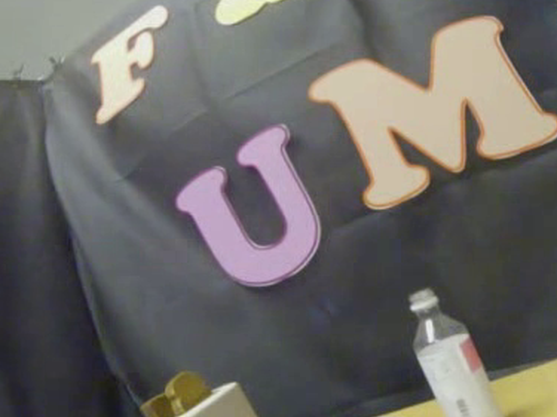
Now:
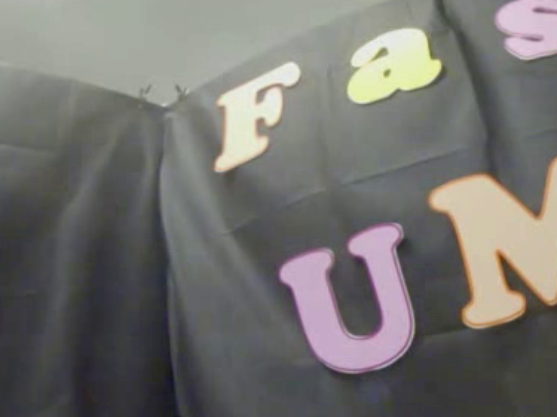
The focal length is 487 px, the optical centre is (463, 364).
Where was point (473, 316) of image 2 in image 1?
[375, 198]
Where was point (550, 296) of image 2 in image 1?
[454, 163]
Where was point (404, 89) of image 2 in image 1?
[272, 2]
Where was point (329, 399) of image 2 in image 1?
[251, 318]
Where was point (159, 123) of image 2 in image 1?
[38, 97]
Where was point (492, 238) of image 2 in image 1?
[381, 116]
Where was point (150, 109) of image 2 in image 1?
[26, 85]
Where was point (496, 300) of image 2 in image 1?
[397, 177]
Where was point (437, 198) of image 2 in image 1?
[317, 89]
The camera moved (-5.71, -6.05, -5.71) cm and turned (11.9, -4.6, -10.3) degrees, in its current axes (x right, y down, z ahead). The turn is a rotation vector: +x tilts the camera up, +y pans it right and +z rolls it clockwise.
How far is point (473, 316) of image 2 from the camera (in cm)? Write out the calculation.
Same point in image 1: (375, 198)
Lens distortion: too large to triangulate
Depth ≈ 87.9 cm
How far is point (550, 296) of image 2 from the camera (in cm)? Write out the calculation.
Same point in image 1: (454, 163)
Lens distortion: too large to triangulate
Depth ≈ 83.3 cm
